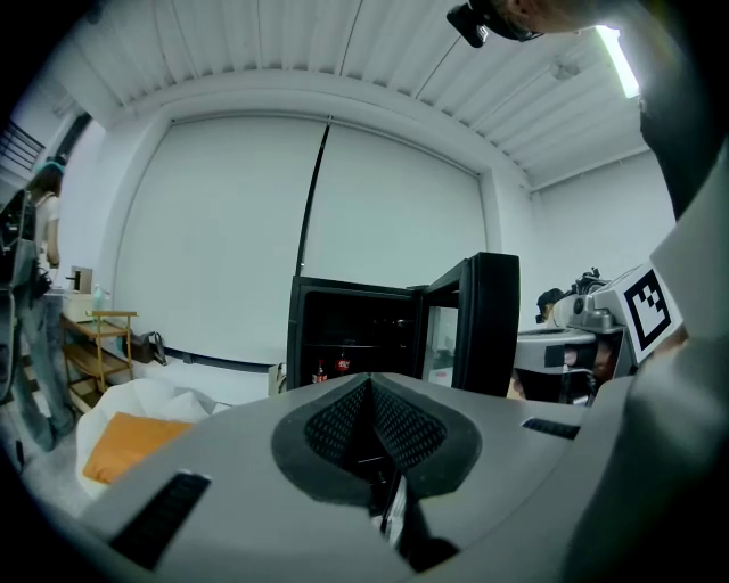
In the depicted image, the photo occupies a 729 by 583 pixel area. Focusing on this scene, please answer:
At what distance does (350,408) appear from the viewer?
0.080 meters

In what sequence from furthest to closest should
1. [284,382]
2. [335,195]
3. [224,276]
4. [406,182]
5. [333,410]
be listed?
1. [406,182]
2. [335,195]
3. [224,276]
4. [284,382]
5. [333,410]

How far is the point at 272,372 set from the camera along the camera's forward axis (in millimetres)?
895

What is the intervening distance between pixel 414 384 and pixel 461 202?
204.4cm

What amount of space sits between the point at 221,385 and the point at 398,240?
1727 mm

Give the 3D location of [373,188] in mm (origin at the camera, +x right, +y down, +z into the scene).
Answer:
(59, -842, 1279)

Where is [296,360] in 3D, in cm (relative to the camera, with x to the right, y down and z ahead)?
(-16.2, 16.2, 37.2)

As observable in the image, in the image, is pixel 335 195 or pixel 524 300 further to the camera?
pixel 524 300

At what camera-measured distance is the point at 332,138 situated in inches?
46.45

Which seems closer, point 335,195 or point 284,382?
point 284,382

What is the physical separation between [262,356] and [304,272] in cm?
65.0

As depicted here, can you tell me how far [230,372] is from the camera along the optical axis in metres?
0.977

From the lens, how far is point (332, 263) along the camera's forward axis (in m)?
1.184

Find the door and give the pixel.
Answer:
(484,325)

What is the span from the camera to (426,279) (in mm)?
1390

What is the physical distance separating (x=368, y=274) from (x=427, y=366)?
0.886 m

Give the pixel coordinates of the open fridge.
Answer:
(347, 329)

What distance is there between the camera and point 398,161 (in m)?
1.361

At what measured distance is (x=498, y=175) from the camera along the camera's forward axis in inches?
60.64
